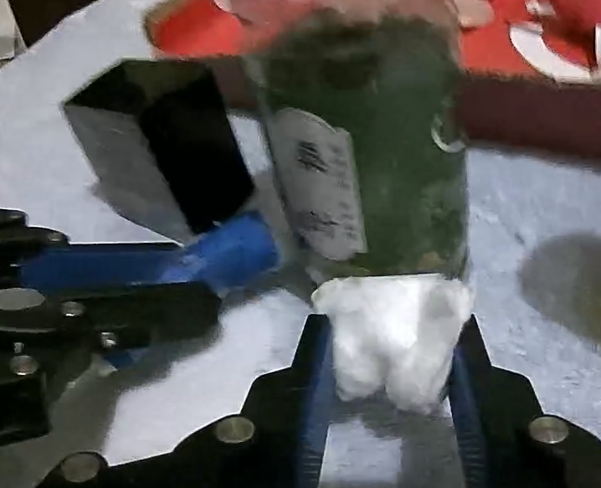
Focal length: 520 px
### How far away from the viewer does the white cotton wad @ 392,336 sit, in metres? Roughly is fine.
0.11 m

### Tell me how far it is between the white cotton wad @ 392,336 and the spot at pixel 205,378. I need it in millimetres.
79 mm

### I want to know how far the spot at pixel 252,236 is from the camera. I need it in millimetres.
165 mm

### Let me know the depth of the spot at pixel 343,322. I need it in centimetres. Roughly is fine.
12 cm

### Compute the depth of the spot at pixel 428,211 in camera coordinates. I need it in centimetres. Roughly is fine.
13 cm

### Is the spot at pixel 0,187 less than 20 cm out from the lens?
no

